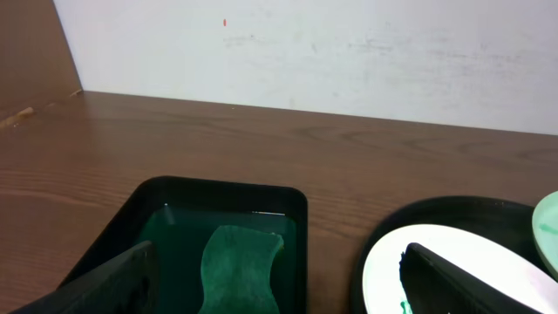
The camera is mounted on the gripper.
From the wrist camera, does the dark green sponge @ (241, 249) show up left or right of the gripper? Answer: left
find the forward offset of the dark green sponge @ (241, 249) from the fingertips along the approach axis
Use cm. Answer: 12.4 centimeters
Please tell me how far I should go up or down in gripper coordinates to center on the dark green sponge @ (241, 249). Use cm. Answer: down by 11.8 centimeters
